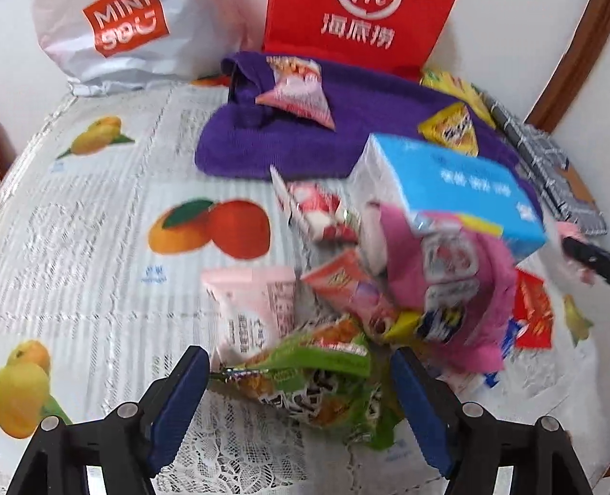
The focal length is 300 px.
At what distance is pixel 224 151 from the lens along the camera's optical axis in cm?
20.4

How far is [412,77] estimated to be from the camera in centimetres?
36.1

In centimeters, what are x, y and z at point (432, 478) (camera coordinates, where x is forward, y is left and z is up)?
(11.7, -7.4, -12.8)

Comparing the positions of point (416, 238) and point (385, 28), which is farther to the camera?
point (385, 28)

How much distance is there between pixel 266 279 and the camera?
157 mm

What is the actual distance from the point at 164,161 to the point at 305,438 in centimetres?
22.6

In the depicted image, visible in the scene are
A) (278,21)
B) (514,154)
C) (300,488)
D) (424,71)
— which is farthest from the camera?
(424,71)

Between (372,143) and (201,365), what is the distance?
0.173 m

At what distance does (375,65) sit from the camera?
1.136ft

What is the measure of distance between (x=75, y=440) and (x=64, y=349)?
0.345 ft

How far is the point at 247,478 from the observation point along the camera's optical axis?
105 millimetres

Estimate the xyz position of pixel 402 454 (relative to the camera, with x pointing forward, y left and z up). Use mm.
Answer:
(123, -54, -109)

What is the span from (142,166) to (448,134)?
31.3 centimetres

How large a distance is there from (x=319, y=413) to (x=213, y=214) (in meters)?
0.146

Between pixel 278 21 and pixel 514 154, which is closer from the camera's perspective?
pixel 278 21

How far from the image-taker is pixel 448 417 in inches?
2.57

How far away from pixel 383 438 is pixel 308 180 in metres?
0.188

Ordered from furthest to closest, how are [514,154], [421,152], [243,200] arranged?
[514,154], [243,200], [421,152]

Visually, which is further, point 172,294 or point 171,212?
point 171,212

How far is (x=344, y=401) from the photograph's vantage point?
0.106 meters

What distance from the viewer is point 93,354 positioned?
0.415 ft

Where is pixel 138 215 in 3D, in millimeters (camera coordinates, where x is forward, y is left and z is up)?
(185, 117, 25)

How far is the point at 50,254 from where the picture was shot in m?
0.152
